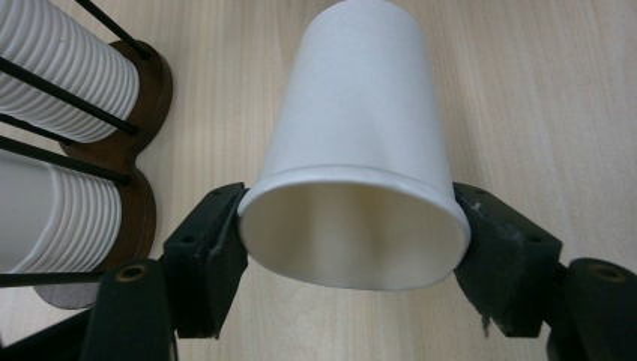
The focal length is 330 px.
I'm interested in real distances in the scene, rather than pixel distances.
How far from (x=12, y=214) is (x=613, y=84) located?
31.3cm

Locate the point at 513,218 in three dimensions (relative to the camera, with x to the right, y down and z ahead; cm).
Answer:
(4.1, 0.8, 6.8)

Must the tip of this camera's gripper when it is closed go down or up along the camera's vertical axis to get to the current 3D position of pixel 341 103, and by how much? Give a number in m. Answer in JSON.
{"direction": "up", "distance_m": 0.025}

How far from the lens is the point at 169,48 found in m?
0.263

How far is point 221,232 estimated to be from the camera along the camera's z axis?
2.86 inches

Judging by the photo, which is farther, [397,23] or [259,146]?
[259,146]

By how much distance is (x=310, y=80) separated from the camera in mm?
84

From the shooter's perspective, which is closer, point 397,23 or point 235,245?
point 235,245

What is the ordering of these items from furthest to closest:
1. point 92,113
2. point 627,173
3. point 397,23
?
point 92,113 > point 627,173 > point 397,23

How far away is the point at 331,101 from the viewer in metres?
0.075

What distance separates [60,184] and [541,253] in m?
0.225

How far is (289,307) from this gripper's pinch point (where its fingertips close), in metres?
0.098

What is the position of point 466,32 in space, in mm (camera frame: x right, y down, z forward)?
(90, -90, 198)

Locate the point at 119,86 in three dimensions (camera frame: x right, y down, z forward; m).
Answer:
(-0.140, -0.066, 0.228)

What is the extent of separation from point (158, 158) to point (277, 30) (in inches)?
5.01

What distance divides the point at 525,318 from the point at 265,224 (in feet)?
0.194

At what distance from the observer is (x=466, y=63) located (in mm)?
192

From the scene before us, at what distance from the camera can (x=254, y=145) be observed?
0.713 ft

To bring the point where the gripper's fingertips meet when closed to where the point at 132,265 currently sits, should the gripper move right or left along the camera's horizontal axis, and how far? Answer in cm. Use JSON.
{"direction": "left", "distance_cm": 4.7}

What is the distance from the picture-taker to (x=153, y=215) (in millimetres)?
222

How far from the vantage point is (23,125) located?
8.51 inches

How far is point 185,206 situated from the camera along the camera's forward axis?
8.64 inches

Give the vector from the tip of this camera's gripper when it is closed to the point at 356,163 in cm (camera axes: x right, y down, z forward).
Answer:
(-0.3, -1.1, -5.4)

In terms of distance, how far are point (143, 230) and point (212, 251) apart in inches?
6.77

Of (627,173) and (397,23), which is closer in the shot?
(397,23)

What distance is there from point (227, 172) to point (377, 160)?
0.569 feet

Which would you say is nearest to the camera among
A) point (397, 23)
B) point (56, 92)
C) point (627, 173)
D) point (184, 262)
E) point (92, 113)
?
point (184, 262)
